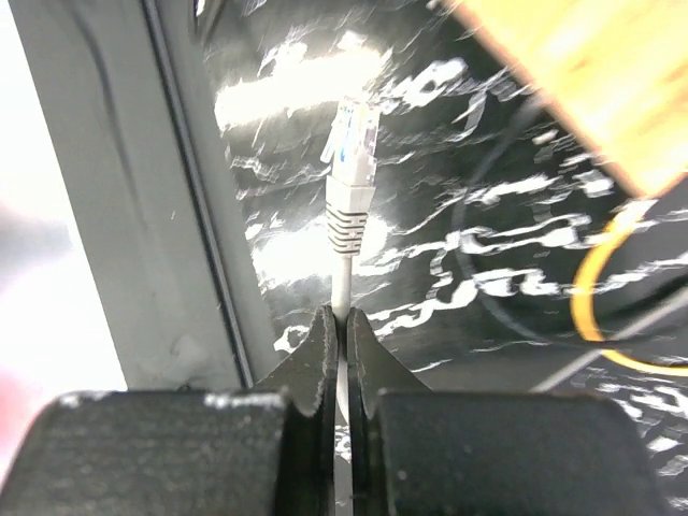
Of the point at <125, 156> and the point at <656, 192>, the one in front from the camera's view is the point at <656, 192>.
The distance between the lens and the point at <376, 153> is 34.9 centimetres.
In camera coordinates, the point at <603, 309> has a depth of 34.2 centimetres.
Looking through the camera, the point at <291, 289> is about 37.7 centimetres away.
